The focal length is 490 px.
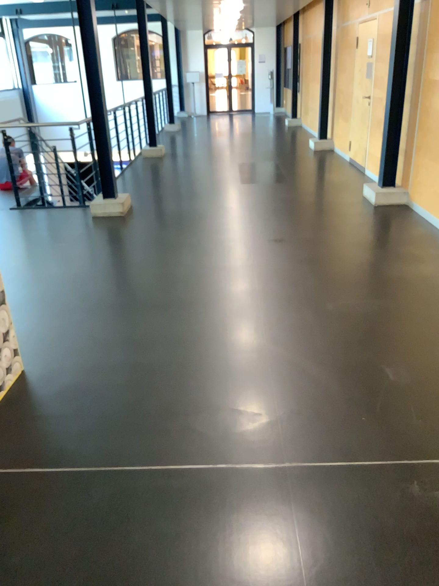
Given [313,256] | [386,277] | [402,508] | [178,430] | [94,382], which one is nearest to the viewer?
[402,508]

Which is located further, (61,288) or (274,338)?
(61,288)

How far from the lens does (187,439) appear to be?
2.20 metres

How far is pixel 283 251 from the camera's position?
4.39 m

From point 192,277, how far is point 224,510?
231 cm

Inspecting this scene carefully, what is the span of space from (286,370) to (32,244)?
3201 mm

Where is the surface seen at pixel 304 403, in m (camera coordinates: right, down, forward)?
(0.42, 0.57, 2.42)

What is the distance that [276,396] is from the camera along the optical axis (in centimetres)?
248

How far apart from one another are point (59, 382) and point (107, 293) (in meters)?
1.17

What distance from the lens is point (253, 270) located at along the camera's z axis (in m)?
4.03

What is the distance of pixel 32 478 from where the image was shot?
79.7 inches

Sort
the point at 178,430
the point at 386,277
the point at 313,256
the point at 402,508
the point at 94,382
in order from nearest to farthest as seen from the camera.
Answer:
the point at 402,508 < the point at 178,430 < the point at 94,382 < the point at 386,277 < the point at 313,256

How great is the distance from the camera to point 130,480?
200 cm

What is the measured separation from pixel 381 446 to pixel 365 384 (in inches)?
18.0

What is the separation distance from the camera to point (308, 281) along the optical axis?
378 centimetres

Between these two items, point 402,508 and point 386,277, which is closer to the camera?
point 402,508

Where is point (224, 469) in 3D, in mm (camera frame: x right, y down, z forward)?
(23, 754, 2029)

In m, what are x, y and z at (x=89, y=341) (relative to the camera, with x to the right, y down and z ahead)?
(-0.81, 0.34, 3.08)

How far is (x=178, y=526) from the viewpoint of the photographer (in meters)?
1.78

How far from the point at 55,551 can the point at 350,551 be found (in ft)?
3.34

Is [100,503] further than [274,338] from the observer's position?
No

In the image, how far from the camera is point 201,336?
3.07 m

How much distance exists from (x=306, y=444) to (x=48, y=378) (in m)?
1.45
